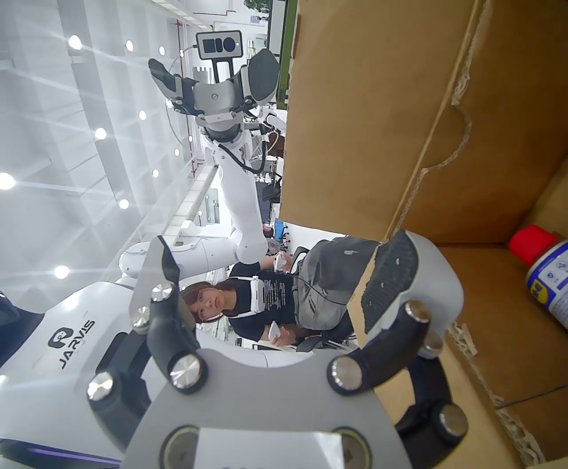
[request] So how far away from us is point (68, 215) in this picture (mm)?
[reply] approximately 3676 millimeters
[request] Tell me how far into the scene point (431, 250) sits, measured from the camera. Measure in mm.
[reply] approximately 78 millimeters
[request] Depth to point (400, 281), please. Measure in mm.
[reply] approximately 74 millimeters
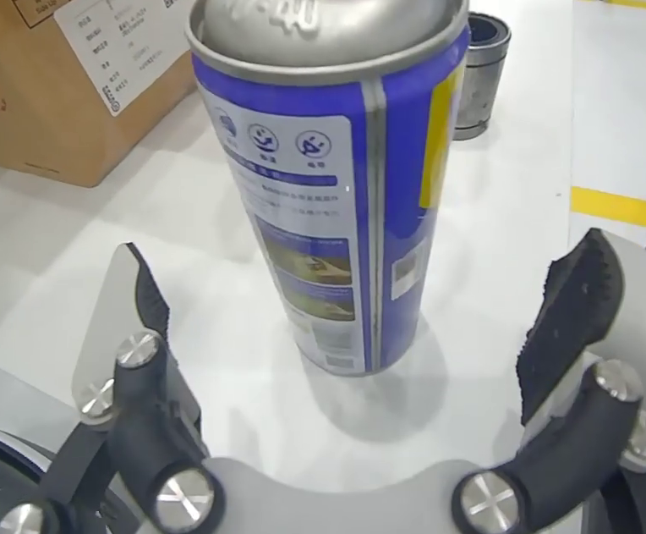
[request] So how far away from us is point (342, 383) in this picture (mm)?
[reply] approximately 197 millimeters
[request] Tell me how far into the scene point (489, 170) sits, measured from the camera. Measure in mm.
[reply] approximately 259 millimeters
[request] Depth to point (621, 289), please. Measure in mm.
[reply] approximately 77 millimeters
